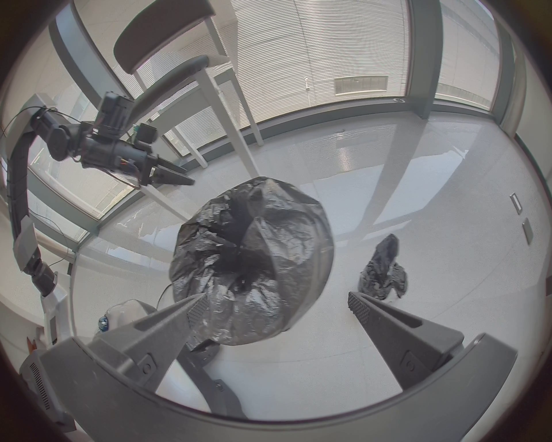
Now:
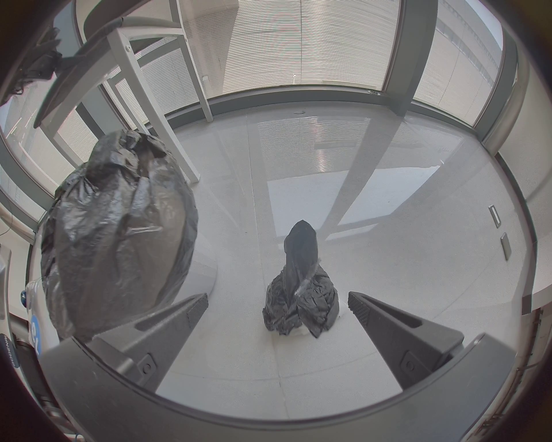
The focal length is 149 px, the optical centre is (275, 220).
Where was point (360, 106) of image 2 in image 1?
[389, 116]
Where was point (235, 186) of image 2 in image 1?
hidden
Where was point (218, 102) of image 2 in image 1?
[266, 127]
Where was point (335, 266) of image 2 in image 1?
hidden
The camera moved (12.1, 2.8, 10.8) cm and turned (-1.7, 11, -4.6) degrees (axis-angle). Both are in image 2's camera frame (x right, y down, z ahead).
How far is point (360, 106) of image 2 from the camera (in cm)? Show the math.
In image 1: (389, 116)
Lens distortion: too large to triangulate
Depth by eye ≈ 57.2 cm
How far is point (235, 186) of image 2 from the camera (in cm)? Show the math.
In image 1: hidden, so can't triangulate
Depth by eye ≈ 38.1 cm
